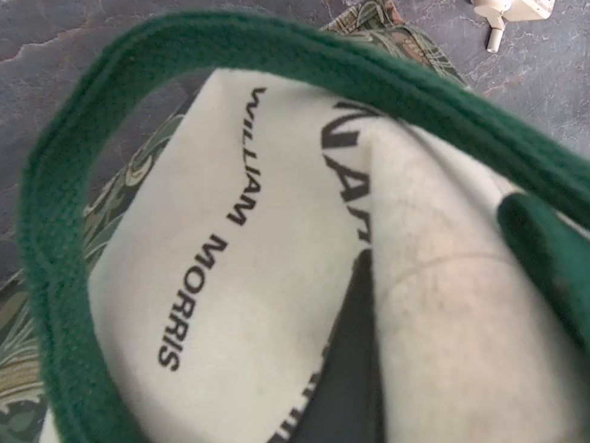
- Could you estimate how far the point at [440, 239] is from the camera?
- About 7.3 cm.
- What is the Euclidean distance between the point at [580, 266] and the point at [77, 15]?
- About 27.8 cm.
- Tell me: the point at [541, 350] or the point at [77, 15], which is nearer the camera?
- The point at [541, 350].
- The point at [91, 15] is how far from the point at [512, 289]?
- About 26.9 cm.
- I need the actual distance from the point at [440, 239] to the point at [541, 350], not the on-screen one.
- About 2.3 cm.
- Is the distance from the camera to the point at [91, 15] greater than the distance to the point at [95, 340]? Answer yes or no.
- Yes.
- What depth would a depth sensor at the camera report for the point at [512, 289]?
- About 6.6 cm.
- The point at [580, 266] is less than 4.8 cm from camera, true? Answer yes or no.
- No.
